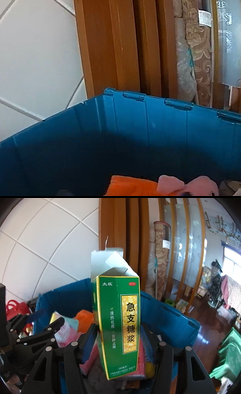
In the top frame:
Query: Estimate the distance between the camera and the point at (x=226, y=166). Tell me briefly.
Result: Approximately 31.3 cm.
Query: the depth at the blue plastic crate at pixel (x=124, y=135)? Answer in a sentence.
Result: It's about 46.6 cm away.
Query: Depth of the rolled carpet at pixel (x=191, y=39) from the viewer? Tell me briefly.
Result: Depth: 98.5 cm.
Query: is the point at (x=60, y=156) more distant from the lens than the point at (x=51, y=58)
True or false?
Result: False.
Query: Estimate depth: the point at (x=79, y=3). Tell me briefly.
Result: 59.6 cm from the camera.
Query: Can you tell how far the point at (x=50, y=29) is from the camera? Tell me briefly.
Result: Depth: 64.6 cm.
Query: Is distance camera to the point at (x=151, y=20) smaller than 44 cm? True or false?
Result: False.
